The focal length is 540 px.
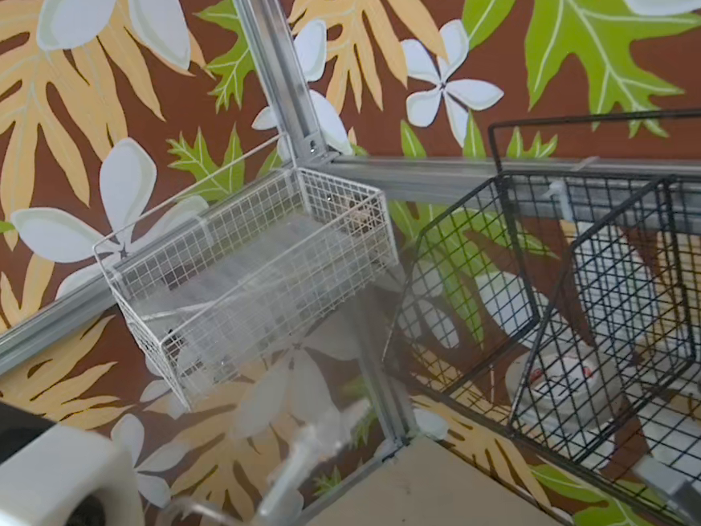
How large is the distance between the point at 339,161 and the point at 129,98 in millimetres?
244

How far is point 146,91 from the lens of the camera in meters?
0.564

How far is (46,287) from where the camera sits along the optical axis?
0.524 meters

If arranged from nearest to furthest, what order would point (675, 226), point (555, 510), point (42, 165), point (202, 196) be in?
1. point (675, 226)
2. point (42, 165)
3. point (202, 196)
4. point (555, 510)

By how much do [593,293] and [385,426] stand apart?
433 mm

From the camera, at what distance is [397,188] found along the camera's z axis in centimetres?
56.5

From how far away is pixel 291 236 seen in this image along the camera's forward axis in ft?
2.028

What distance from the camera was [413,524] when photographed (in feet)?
2.291

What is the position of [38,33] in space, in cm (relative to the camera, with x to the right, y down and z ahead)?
(-30.7, -21.6, 48.7)

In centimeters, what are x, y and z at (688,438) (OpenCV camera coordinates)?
(24.7, 13.0, 51.0)

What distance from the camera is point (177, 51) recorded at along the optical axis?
0.580m

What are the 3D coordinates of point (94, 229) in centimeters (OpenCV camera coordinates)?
(-28.0, -3.7, 54.9)

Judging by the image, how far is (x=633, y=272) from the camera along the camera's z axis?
45.9 cm

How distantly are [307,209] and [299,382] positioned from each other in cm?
23.6

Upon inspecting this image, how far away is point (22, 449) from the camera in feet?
0.308

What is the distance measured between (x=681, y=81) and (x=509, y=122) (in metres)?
0.104

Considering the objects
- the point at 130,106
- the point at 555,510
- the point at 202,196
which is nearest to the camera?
the point at 130,106

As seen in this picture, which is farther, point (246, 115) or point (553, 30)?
point (246, 115)

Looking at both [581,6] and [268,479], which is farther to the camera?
[268,479]

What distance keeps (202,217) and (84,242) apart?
137 millimetres

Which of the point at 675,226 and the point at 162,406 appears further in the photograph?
the point at 162,406

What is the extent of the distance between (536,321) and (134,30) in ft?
1.564

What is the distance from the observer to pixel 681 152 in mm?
398
